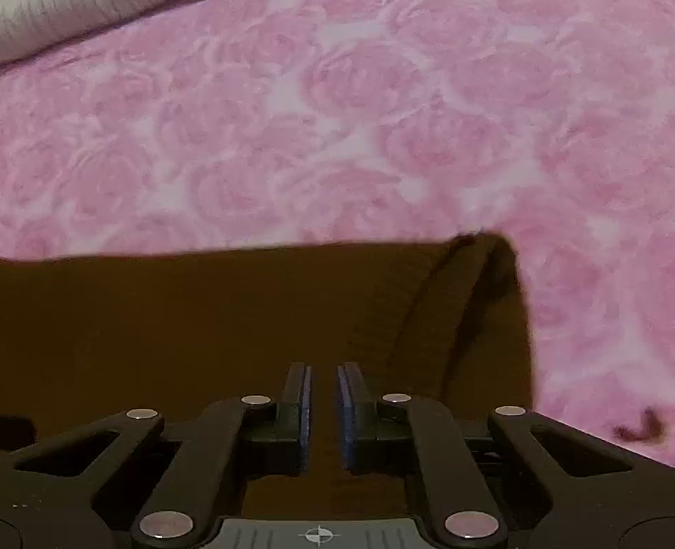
1. Of the surface at (150, 320) and the surface at (21, 132), is the latter farther from the camera?
yes
2. Is the surface at (187, 466) nearer the camera than the surface at (654, 258) is?
yes
3. Where along the depth axis is the surface at (543, 306), counting from the camera? Answer in centimeters. Roughly is fine.
27 centimetres
4. At what distance from the camera does the surface at (205, 37) appear? Answer in centimeters. Roughly is fine.
56 centimetres
5. I'd like the distance from the camera to the surface at (467, 412). Answer in centimeters. Roughly is fine.
24 centimetres
6. What is the distance between the surface at (654, 258) and the surface at (150, 320), measured point to point? Answer in centimeters. Roughly is fine.
31 centimetres
7. Using depth, how far is the surface at (21, 132) from the surface at (205, 37)? Answer in centimeters. Roughly is fine.
26 centimetres
